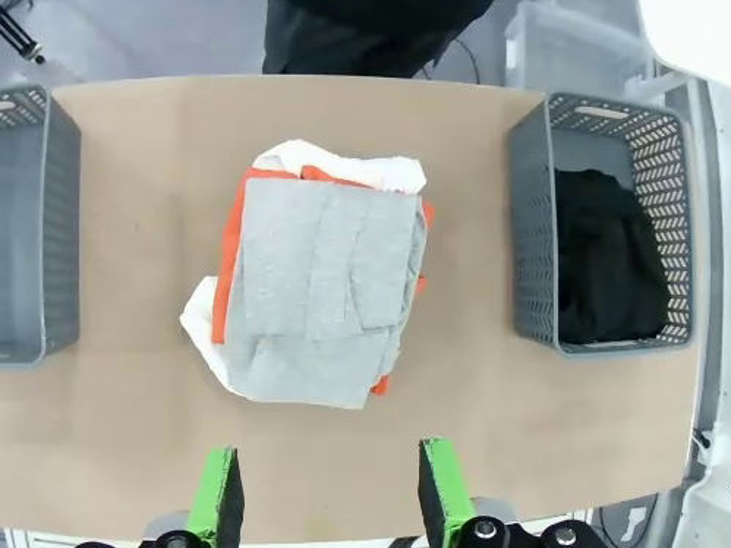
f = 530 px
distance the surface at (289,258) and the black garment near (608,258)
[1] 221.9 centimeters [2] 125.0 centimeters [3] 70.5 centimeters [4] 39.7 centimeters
4
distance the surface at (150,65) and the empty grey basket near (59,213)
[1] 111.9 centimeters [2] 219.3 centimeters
1
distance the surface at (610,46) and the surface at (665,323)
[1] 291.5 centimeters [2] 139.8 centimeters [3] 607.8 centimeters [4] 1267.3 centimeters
2
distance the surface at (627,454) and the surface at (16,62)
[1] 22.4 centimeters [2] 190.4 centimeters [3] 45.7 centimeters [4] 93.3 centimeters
2
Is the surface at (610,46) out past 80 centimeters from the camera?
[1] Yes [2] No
1
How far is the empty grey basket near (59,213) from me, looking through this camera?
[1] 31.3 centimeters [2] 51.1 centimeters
2
